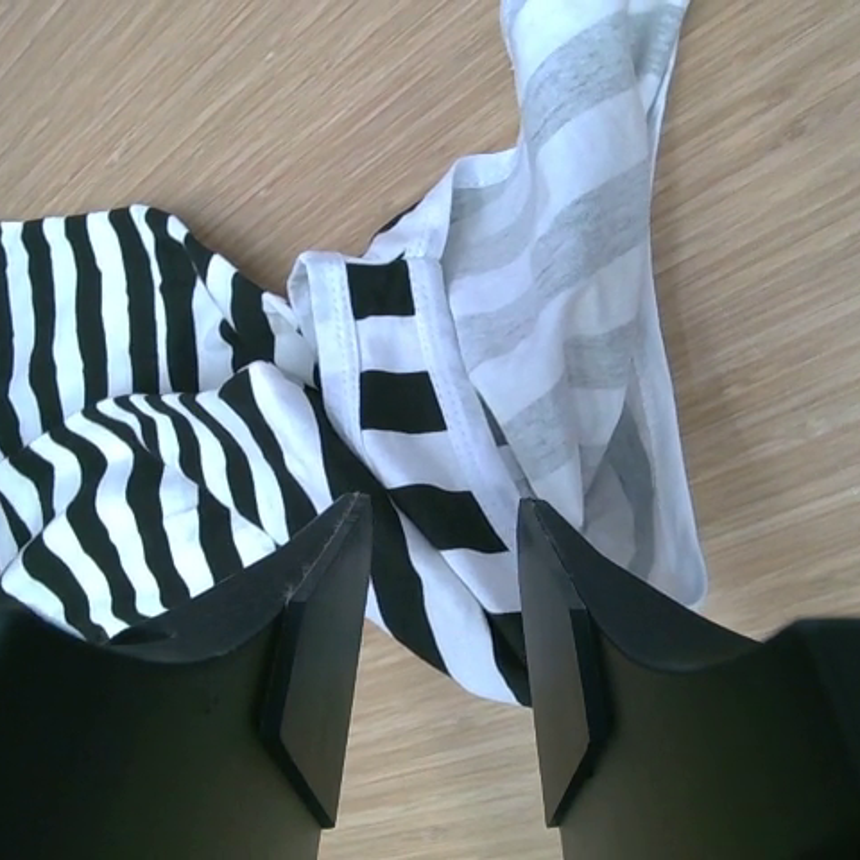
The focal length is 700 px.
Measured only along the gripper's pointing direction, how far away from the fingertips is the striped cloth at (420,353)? About 8.0 centimetres
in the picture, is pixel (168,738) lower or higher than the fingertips Lower
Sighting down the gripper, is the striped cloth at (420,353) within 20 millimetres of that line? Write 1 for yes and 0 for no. 0
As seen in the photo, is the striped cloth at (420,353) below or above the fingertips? Above
